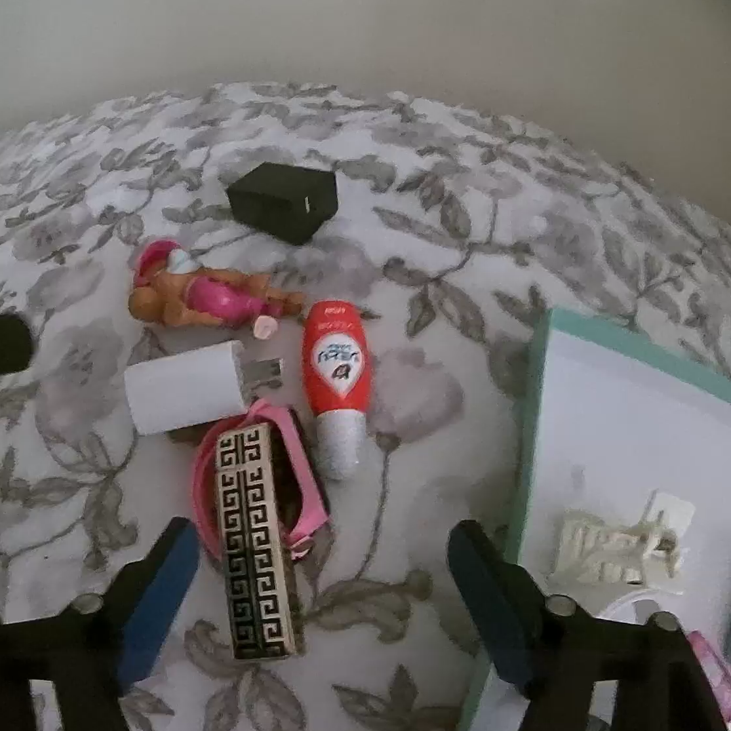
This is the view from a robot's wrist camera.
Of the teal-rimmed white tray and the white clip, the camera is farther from the teal-rimmed white tray.
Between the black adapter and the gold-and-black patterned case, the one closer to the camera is the gold-and-black patterned case.
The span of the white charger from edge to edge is 26 millimeters.
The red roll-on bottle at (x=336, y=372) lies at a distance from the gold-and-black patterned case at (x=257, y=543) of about 72 millimeters.
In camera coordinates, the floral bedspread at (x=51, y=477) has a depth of 164 millimeters.
